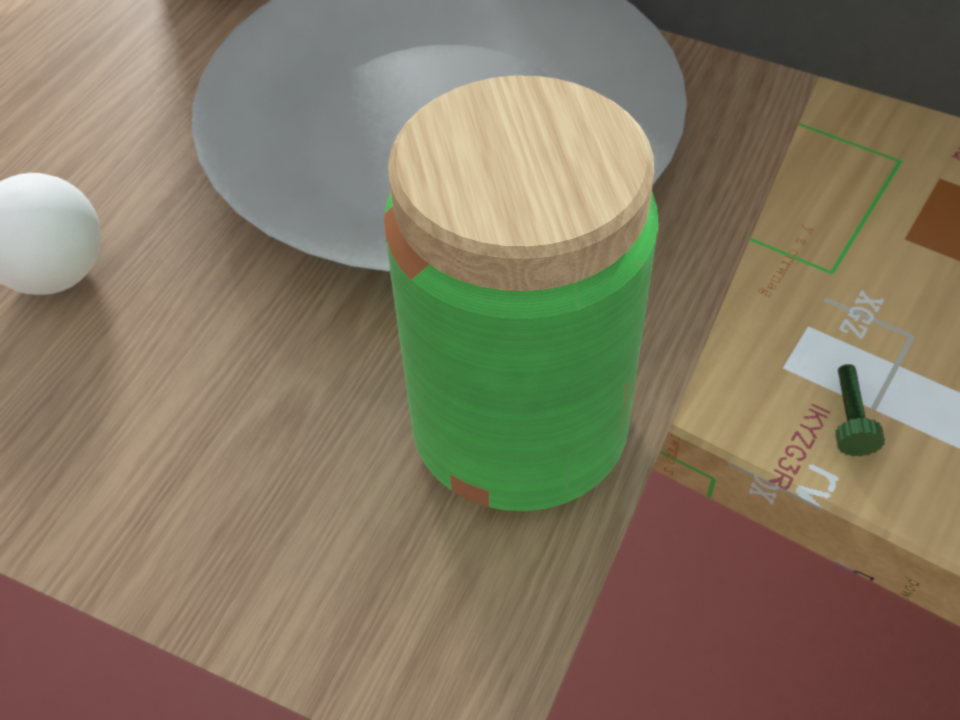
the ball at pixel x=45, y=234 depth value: 36.8 cm
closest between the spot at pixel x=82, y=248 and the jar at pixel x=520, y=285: The jar at pixel x=520, y=285
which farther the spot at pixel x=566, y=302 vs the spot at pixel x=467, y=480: The spot at pixel x=467, y=480
